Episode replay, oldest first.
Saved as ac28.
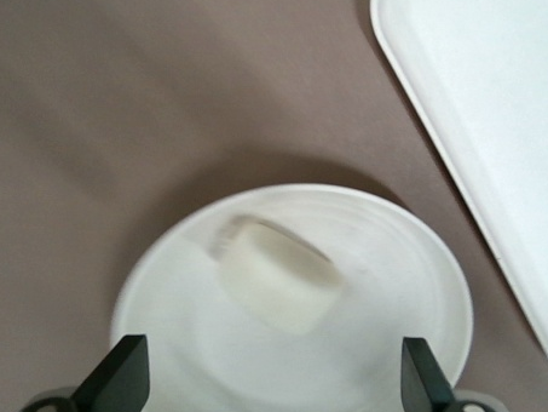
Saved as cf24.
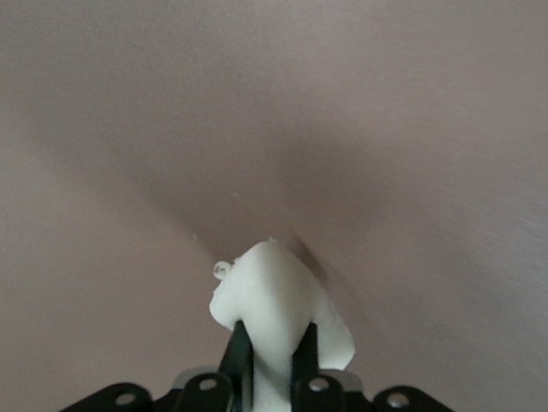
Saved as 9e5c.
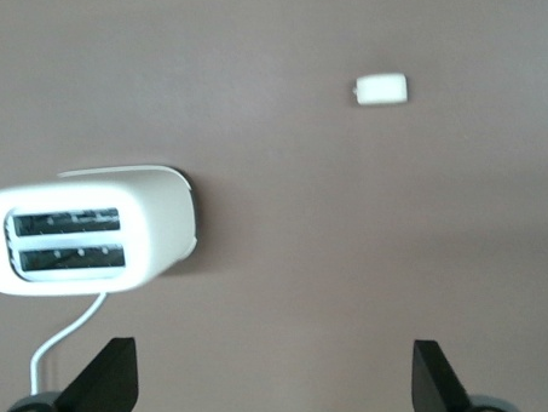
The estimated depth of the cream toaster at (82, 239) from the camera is 56 centimetres.
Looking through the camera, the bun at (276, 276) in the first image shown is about 26 centimetres away.
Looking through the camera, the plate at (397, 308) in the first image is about 28 centimetres away.
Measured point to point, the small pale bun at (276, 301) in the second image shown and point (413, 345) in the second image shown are 7 centimetres apart.
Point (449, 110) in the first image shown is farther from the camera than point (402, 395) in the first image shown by 8 centimetres.
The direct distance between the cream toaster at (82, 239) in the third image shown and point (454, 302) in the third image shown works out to 49 centimetres.
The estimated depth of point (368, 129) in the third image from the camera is 62 centimetres.
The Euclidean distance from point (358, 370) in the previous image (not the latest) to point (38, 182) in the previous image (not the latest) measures 16 centimetres.
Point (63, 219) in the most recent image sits 58 centimetres from the camera.
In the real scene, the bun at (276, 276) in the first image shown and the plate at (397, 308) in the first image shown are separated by 8 centimetres, point to point.
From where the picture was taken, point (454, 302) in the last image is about 64 centimetres away.
